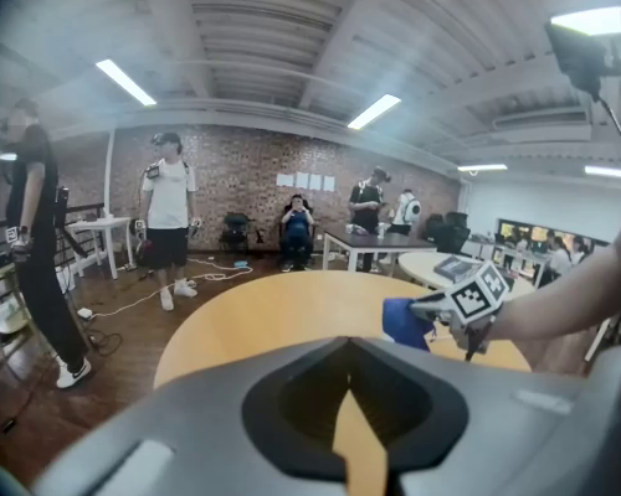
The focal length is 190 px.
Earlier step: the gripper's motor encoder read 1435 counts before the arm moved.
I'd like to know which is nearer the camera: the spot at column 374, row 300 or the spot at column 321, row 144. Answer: Going with the spot at column 374, row 300.
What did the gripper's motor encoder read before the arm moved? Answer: It read 1435 counts.
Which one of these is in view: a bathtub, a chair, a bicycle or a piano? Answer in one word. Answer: Chair
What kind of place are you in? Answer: I'm in a large indoor room with a brick-patterned wall, tables and several people.
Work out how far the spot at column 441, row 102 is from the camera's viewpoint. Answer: About 1.78 metres.
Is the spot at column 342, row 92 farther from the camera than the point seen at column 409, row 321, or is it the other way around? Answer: The spot at column 342, row 92 sits farther back.
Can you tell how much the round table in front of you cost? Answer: No, I can't tell what the table cost from this photo.
